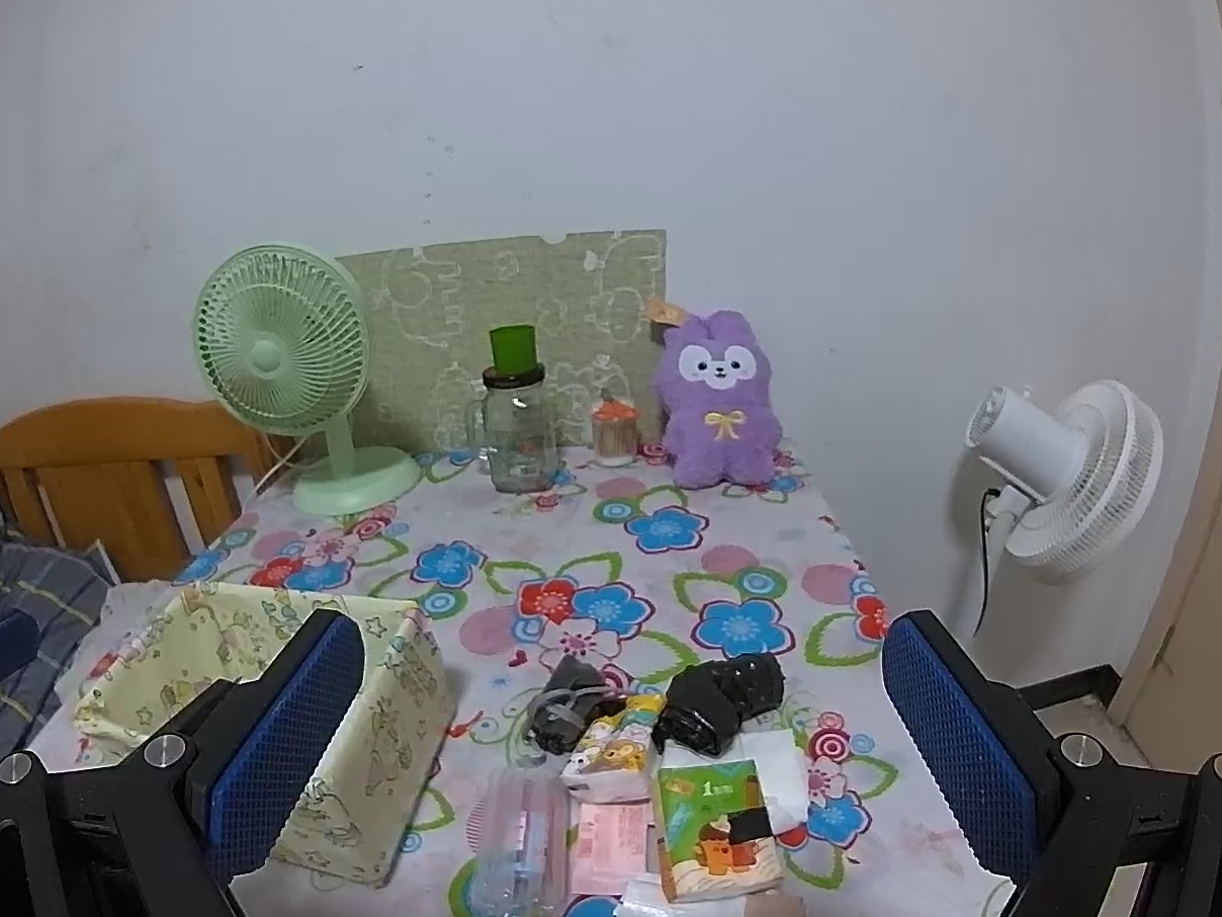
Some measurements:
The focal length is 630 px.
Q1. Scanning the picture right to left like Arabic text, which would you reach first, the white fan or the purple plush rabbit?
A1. The white fan

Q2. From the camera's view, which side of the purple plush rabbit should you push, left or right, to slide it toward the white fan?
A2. Left

